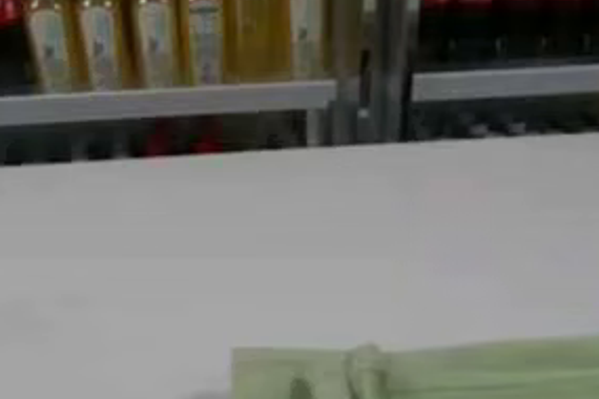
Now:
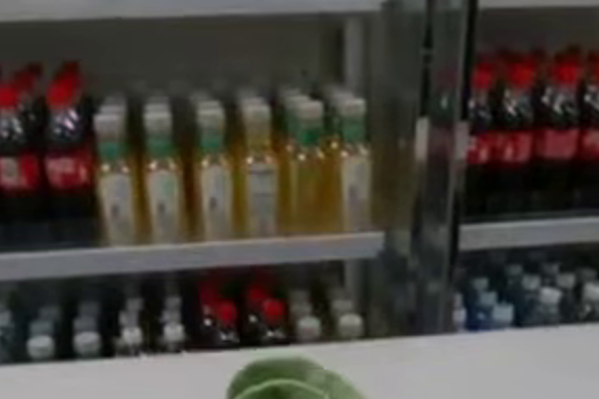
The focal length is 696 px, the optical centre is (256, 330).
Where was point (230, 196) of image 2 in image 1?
[171, 37]
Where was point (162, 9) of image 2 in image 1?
out of view
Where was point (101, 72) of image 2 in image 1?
out of view
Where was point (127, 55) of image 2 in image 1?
out of view
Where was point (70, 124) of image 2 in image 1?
out of view
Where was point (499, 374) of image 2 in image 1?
[407, 179]
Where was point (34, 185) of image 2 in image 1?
out of view
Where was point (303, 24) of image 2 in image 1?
out of view
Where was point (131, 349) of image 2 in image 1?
hidden
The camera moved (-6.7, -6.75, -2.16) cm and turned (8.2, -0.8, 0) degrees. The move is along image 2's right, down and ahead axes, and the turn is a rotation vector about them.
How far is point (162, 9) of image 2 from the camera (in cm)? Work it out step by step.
Match in image 1: out of view, so can't triangulate
Estimated depth ≈ 93.6 cm
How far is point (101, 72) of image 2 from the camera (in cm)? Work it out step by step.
Match in image 1: out of view, so can't triangulate
Estimated depth ≈ 125.4 cm
